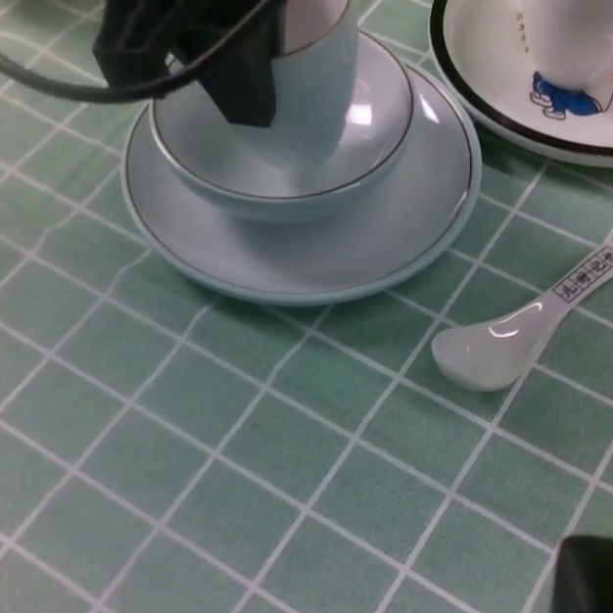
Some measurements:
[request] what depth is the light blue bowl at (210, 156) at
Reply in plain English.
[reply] Measured from the camera, the light blue bowl at (210, 156) is 434 mm away.
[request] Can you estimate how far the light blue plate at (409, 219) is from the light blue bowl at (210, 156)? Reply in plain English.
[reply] Taking depth into account, the light blue bowl at (210, 156) and the light blue plate at (409, 219) are 103 mm apart.
